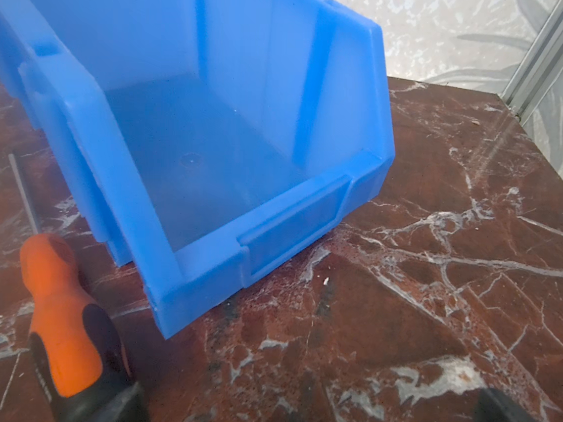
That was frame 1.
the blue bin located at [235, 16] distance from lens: 25 cm
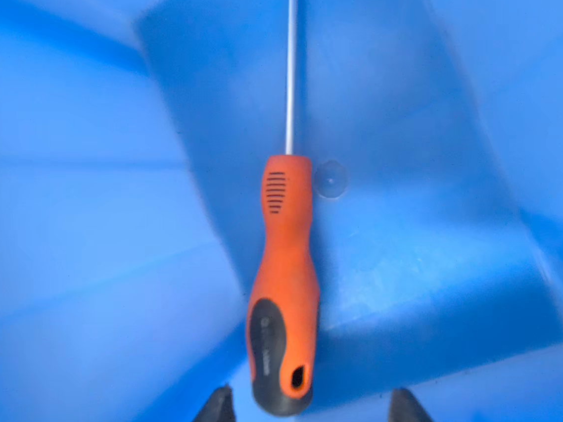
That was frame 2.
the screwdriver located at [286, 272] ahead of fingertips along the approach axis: 5 cm
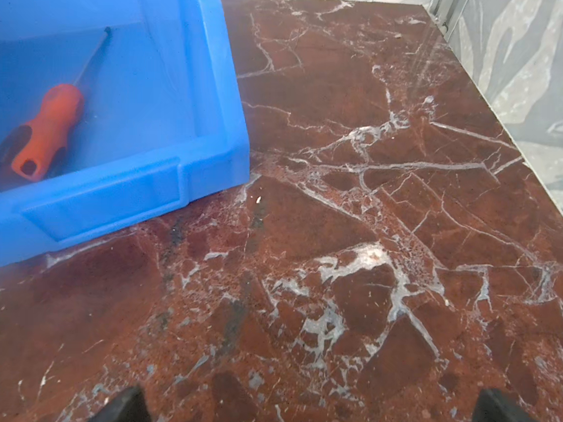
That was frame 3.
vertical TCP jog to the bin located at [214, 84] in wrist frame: Up by 6 cm
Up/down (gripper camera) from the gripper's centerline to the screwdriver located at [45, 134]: Up
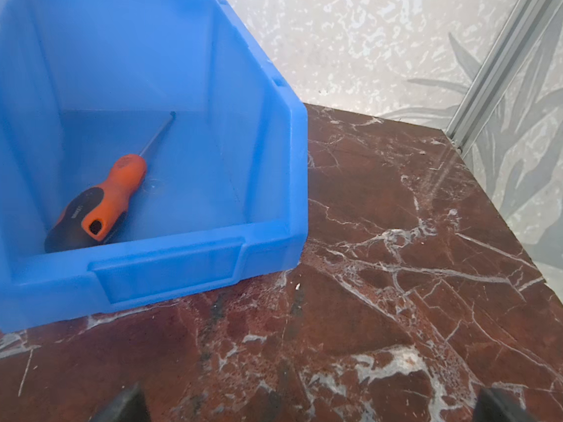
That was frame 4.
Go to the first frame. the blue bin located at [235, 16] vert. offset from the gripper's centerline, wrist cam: Up by 10 cm
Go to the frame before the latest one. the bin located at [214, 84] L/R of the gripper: Left
